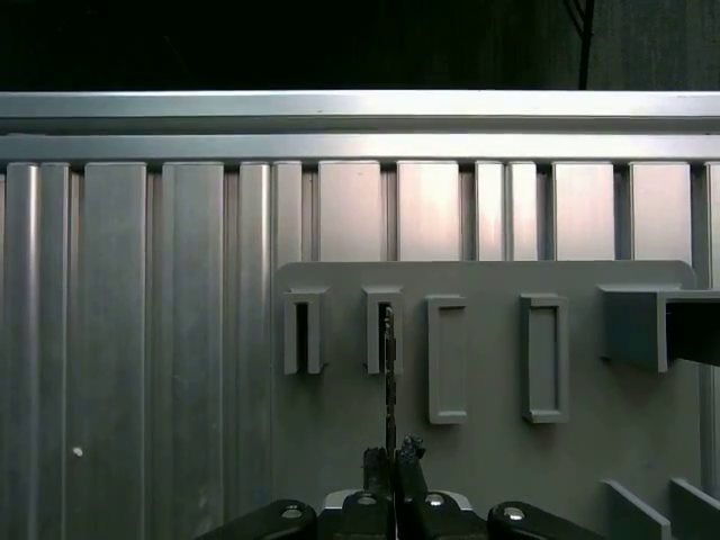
Is the camera more than 10 centimetres away from the fixture plate at pixel (483,461)?
Answer: Yes
From this vantage point, how far off is point (320,470)? Report lengths in cm. A rough figure will do.
Answer: Estimated at 22 centimetres.
how far is the fixture plate at pixel (483,461) from point (320,470) in real life
Report lengths in cm. A rough figure will do.
Answer: Around 8 centimetres, point to point.
checking depth order, point (468,430) or point (396,28) nearer the camera?
Answer: Point (468,430) is closer to the camera.
Point (585,230) and point (100,60): which is further from the camera?
Answer: The more distant is point (100,60).
Compute the depth of point (174,353) in camera coordinates. Report lengths in cm. A rough figure will do.
Answer: That's 22 centimetres.
How far away from the viewer does point (275,95) sit? Report lengths in cm. A rough figure will do.
Answer: The camera is 22 centimetres from point (275,95).
